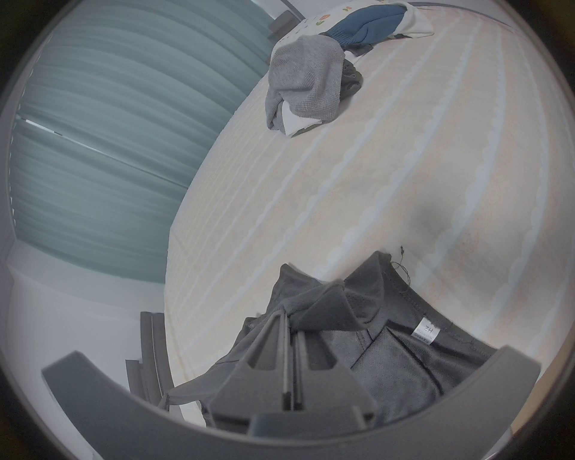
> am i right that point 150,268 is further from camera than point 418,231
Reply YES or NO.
YES
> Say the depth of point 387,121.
roughly 6.5 inches
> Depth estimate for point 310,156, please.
roughly 9.7 inches
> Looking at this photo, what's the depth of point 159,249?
roughly 61.6 inches
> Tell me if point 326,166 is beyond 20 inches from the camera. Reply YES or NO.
NO
